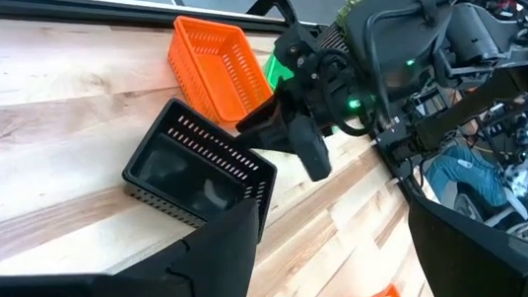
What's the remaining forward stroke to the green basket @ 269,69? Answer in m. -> 0.438
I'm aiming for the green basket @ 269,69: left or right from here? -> left
